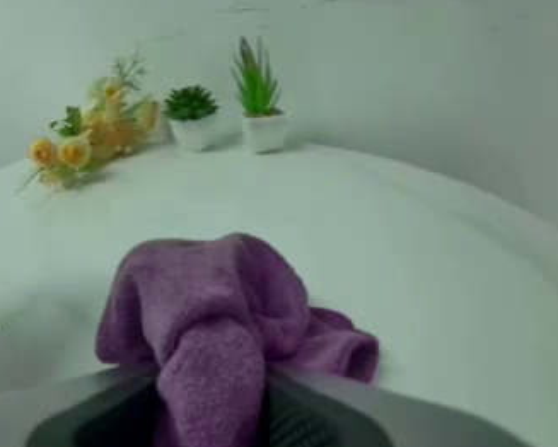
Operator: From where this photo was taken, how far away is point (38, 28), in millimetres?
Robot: 314mm
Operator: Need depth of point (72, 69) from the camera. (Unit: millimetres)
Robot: 363mm
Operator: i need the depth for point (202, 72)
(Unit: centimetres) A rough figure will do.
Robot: 34cm
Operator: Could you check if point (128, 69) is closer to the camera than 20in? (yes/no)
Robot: Yes
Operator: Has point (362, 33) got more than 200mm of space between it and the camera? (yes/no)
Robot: Yes
